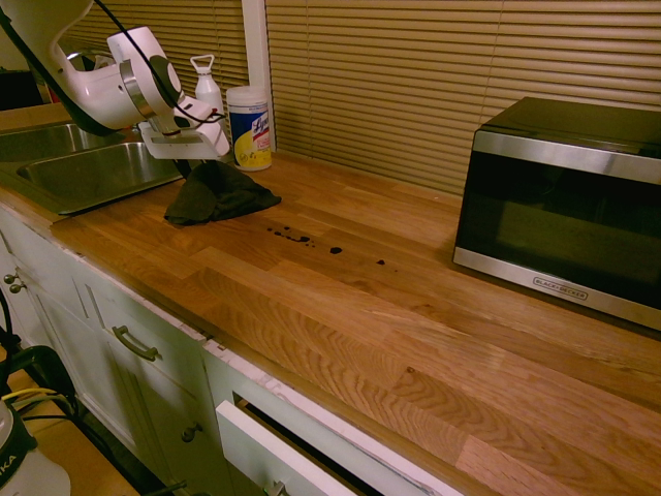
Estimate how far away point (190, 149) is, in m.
0.831
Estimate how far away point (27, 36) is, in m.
0.509
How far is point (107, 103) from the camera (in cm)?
65.0
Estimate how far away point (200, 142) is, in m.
0.808
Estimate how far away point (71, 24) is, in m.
0.506
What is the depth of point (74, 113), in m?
0.642
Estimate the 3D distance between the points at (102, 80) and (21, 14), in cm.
16.4
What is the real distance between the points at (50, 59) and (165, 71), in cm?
16.2
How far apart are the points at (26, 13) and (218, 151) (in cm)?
36.3
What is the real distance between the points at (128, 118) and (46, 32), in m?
0.180
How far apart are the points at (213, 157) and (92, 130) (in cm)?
21.6
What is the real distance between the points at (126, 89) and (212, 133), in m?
0.174
